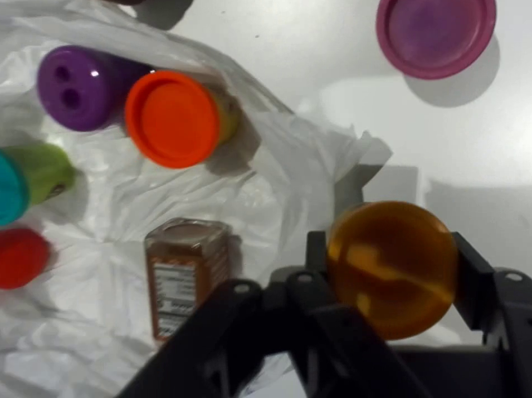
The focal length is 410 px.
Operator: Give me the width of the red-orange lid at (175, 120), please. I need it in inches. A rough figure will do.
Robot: 2 inches
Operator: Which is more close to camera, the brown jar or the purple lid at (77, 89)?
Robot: the purple lid
